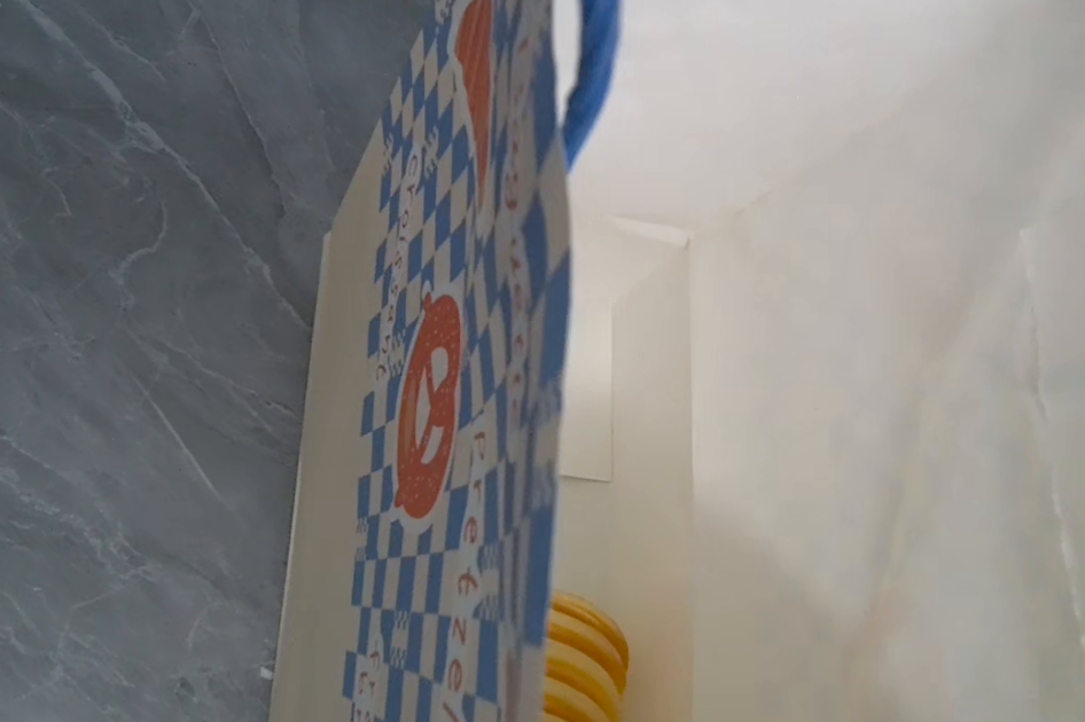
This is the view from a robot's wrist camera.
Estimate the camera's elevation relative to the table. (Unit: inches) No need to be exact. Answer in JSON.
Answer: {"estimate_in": 14}
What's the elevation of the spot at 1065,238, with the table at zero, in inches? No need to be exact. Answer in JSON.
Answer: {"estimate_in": 9}
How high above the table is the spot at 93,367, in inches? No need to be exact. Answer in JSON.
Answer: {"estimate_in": 0}
